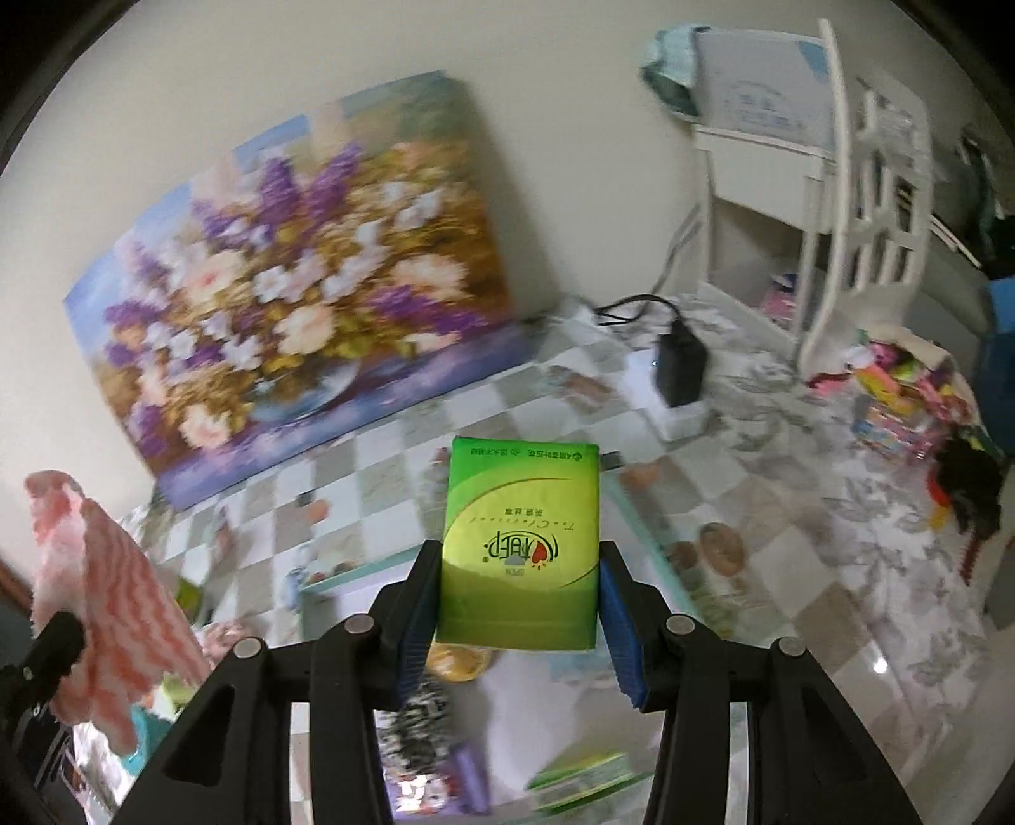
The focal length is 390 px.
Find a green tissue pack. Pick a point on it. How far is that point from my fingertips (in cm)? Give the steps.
Where the fingertips would meet: at (516, 554), depth: about 12.9 cm
Green tissue pack: at (521, 540), depth: about 10.6 cm
Forward = object depth - fingertip depth = 10.6 - 12.9 = -2.3 cm
Right of the fingertips: about 0.1 cm
Down from the fingertips: about -1.1 cm
Distance = sqrt(forward^2 + right^2 + down^2) = sqrt((-2.3)^2 + 0.1^2 + (-1.1)^2) = 2.6 cm
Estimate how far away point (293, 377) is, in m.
0.414
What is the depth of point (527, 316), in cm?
56.1
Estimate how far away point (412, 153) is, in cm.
32.5
